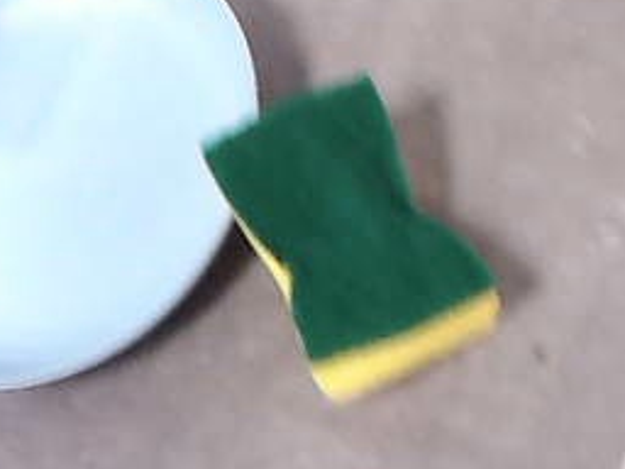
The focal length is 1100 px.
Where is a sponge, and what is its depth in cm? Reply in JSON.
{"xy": [384, 287], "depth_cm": 36.2}
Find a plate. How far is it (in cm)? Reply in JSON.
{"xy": [20, 213], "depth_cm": 47.7}
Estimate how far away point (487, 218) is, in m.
0.396
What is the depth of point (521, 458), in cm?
35.5
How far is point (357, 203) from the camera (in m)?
0.374
